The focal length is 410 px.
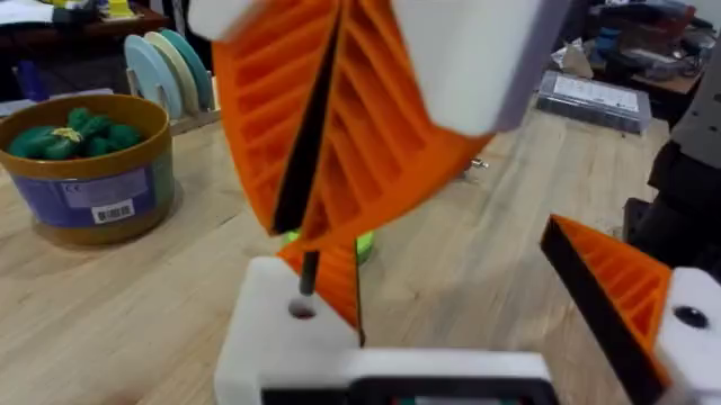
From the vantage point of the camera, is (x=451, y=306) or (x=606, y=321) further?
(x=451, y=306)

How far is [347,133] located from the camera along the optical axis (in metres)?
0.119

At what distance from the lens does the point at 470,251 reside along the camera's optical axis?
436 mm

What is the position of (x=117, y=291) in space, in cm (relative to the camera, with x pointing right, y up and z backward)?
(-20.2, -7.2, -34.6)

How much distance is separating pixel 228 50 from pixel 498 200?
45.0 cm

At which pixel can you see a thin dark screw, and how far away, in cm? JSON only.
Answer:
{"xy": [309, 268], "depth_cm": 11.1}

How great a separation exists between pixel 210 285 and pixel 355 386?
1.012 feet

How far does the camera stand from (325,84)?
11.9 centimetres

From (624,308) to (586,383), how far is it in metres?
0.246

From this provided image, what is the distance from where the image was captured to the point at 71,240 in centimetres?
37.2

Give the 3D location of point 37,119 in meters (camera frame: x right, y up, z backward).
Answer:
(-0.302, 0.082, -0.387)

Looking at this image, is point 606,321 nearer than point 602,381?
Yes

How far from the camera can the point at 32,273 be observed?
351 mm

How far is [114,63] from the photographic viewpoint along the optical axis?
1527 mm

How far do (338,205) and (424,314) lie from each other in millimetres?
264

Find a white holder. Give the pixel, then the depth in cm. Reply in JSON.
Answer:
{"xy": [295, 344], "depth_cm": 9.5}

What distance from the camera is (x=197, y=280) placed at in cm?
36.4

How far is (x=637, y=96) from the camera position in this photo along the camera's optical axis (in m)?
0.820

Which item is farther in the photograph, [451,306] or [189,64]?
[189,64]
